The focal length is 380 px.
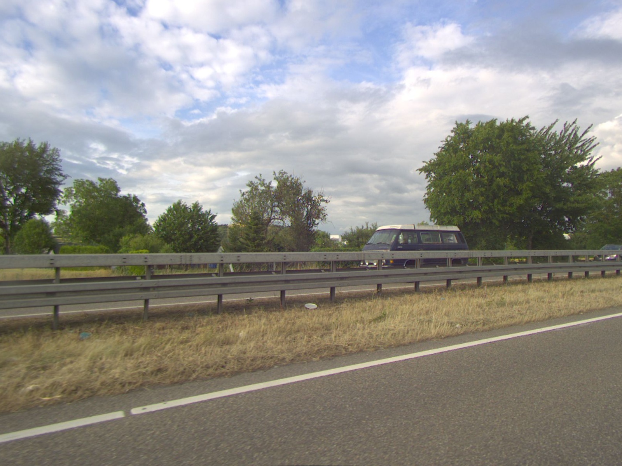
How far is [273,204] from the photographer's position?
3850cm

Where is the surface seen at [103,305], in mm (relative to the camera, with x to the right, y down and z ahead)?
(-4273, 1450, 7972)

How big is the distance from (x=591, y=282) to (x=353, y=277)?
7637 millimetres

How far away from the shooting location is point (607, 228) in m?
43.8

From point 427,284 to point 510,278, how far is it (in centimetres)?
376

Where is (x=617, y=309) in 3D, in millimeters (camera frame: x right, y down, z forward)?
(6561, 1570, 8070)

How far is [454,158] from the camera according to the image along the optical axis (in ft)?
93.1

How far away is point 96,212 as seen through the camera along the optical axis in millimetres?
58186

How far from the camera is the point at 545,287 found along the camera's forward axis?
1043cm

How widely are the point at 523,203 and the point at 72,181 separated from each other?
2451 inches

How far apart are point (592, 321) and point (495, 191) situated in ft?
78.1

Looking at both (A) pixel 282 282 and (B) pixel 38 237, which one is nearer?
(A) pixel 282 282

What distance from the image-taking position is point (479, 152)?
2832 cm

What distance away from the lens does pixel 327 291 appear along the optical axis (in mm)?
9872

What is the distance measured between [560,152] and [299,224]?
963 inches

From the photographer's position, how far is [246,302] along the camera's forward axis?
793cm

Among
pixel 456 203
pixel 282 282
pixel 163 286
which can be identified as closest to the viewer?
pixel 163 286

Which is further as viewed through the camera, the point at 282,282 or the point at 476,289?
the point at 476,289

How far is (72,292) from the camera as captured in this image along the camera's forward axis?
593 cm

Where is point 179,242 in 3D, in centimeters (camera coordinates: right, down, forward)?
(-1461, 108, 4293)

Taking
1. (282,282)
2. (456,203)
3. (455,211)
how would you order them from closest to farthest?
(282,282), (456,203), (455,211)

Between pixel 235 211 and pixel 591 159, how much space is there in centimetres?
3046

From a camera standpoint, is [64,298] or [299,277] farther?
[299,277]
